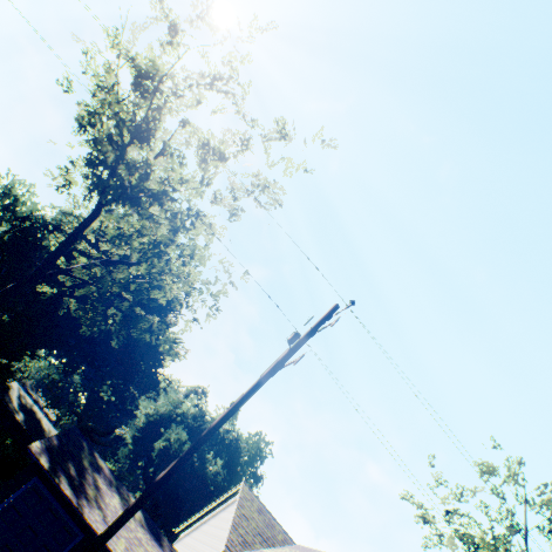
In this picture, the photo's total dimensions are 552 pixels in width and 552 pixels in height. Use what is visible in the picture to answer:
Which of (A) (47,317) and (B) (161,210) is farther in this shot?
(A) (47,317)

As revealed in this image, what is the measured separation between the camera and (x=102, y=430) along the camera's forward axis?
7607 centimetres

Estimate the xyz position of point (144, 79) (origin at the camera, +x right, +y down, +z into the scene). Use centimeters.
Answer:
(-577, -860, 1690)

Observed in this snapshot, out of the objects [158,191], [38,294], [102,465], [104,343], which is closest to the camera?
[158,191]

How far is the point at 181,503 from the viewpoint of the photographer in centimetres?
4679

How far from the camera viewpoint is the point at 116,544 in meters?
16.4

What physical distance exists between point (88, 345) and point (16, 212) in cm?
1759

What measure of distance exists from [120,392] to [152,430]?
8.17m

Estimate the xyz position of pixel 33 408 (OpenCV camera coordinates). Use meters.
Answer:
(-30.44, 16.73, 46.41)

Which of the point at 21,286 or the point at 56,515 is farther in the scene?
the point at 56,515

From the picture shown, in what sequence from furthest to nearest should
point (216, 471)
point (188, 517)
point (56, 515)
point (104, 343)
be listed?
point (216, 471)
point (188, 517)
point (104, 343)
point (56, 515)

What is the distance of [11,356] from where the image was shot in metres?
40.2

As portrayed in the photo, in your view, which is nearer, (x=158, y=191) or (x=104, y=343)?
(x=158, y=191)

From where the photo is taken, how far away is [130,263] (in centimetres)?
2006

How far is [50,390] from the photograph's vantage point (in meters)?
76.8

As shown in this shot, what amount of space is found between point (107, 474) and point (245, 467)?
46785mm

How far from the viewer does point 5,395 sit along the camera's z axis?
140 feet

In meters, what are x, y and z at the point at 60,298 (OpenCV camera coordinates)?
(-21.90, 2.36, 38.06)

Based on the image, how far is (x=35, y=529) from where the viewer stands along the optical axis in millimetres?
16033

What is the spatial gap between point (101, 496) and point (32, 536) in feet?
10.6

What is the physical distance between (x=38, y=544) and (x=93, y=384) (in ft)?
230

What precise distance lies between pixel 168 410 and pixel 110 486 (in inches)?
1449

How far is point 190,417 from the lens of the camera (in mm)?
53799
